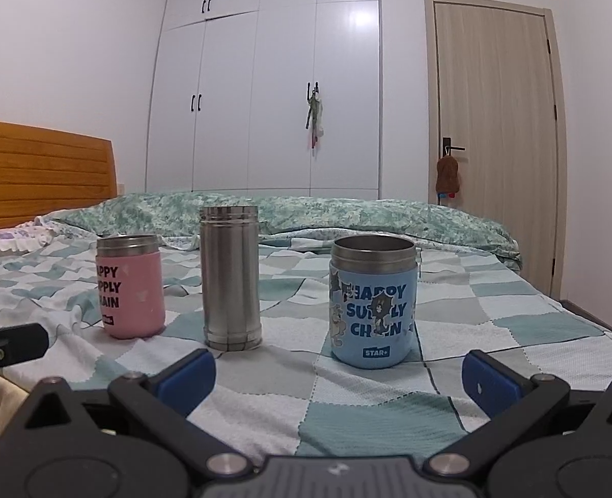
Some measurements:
(1) is the surface at 412,11 closer than 1m to the camera
Solution: No.
(2) is the surface at 267,207 closer than 2.4m to the camera
Solution: Yes.
(3) is the surface at 117,53 closer than 1m to the camera
Solution: No.
(4) is the surface at 547,391 closer than 0.032m to the camera
Solution: No.
(5) is the surface at 67,153 closer than 0.8m to the camera
Solution: No.
(6) is the surface at 554,122 closer than 3m to the camera
Solution: Yes.
